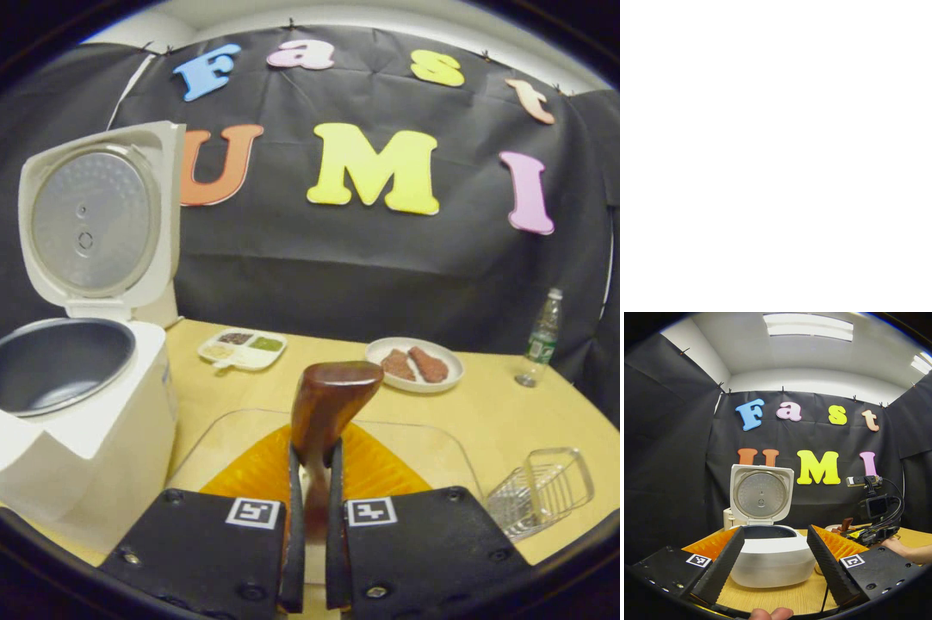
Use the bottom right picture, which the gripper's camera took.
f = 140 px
front-most of pixel (690, 489), pixel (716, 546) - pixel (716, 546)
pixel (881, 421) z-depth - 90.8 cm
camera depth of pixel (682, 420) - 69.8 cm
camera depth of pixel (753, 532) - 41.8 cm
